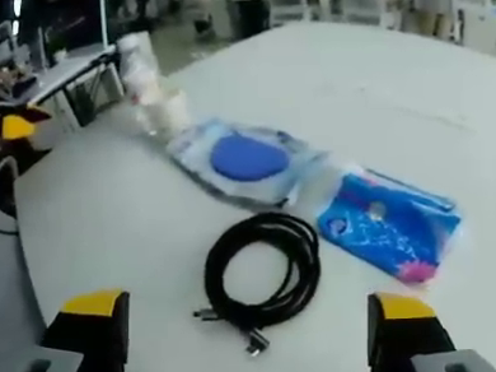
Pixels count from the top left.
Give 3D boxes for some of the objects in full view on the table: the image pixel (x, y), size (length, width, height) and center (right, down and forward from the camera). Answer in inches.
blue wipes packet: [402, 229], [4.9, 4.2, 1.2], [5.6, 1.2, 9.1] in
coiled black cable: [298, 241], [4.8, 3.9, 0.6], [0.4, 3.0, 8.9] in

